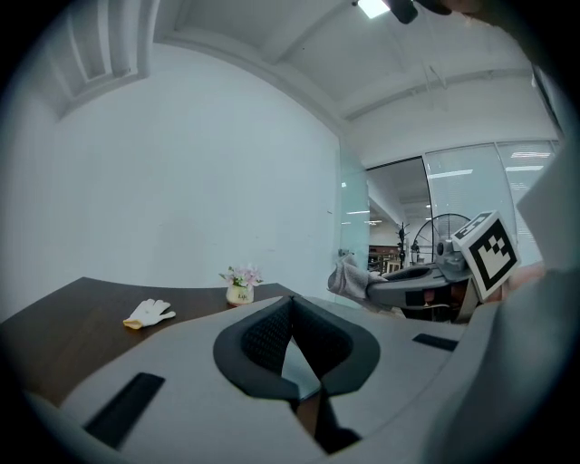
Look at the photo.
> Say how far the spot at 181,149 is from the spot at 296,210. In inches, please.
36.7
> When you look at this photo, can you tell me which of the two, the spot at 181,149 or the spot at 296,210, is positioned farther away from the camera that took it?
spot at 296,210
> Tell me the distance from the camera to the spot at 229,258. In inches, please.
31.1
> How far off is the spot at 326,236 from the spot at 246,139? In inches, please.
44.4
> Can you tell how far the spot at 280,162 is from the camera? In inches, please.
41.7
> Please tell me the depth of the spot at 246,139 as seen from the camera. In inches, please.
34.1
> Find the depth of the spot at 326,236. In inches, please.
54.8
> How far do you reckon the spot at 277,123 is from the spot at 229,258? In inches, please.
47.0
